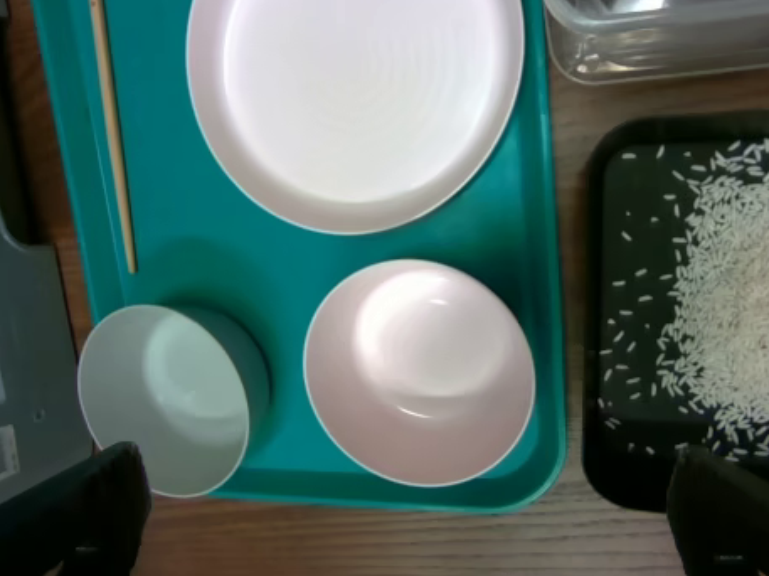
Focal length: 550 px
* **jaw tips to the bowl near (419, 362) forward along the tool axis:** 18.9cm
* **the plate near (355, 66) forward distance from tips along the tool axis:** 24.7cm
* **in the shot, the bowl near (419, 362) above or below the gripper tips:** above
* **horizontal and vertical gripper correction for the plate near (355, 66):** left by 2.9cm / up by 5.0cm
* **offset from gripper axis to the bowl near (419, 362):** right by 0.7cm / down by 10.3cm
